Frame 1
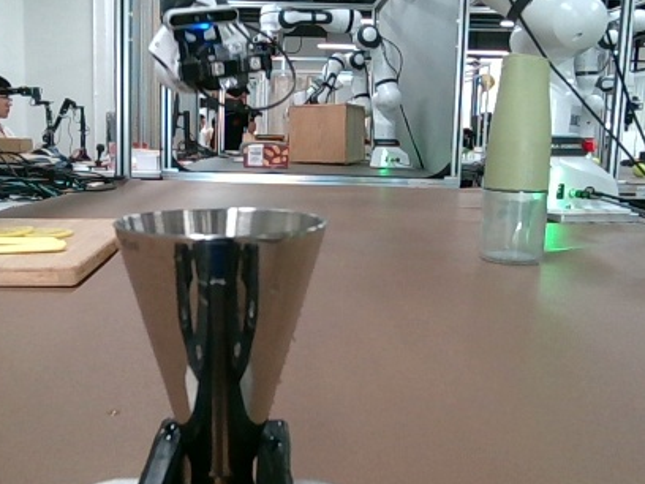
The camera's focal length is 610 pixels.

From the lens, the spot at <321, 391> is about 33.2 centimetres away.
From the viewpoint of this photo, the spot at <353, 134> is 349.7 centimetres away.
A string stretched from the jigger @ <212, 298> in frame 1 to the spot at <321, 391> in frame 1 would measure 23.5 centimetres.
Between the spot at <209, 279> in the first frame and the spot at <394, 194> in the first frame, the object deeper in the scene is the spot at <394, 194> in the first frame.
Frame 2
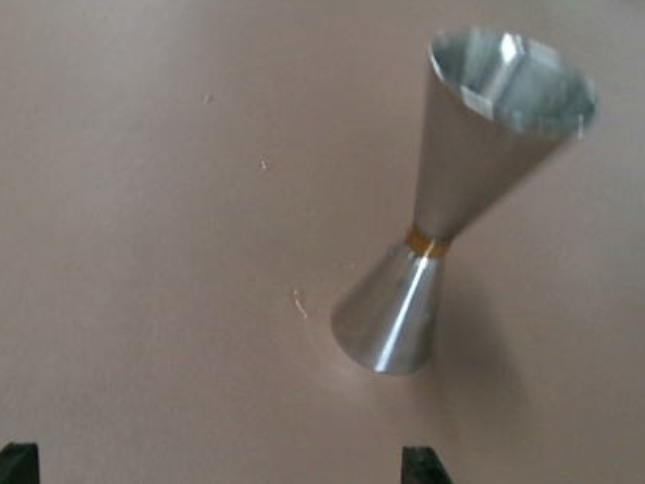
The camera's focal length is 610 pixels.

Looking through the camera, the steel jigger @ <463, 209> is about 18.3 centimetres away.
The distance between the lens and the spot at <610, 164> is 38.1 centimetres.
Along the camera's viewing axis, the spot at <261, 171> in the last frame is 29.7 centimetres out.
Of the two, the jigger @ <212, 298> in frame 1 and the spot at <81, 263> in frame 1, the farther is the spot at <81, 263> in frame 1.
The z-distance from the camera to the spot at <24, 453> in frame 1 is 24.9 centimetres.
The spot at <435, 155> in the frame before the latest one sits 290.8 centimetres from the camera.
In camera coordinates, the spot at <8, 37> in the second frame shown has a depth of 32.8 centimetres.
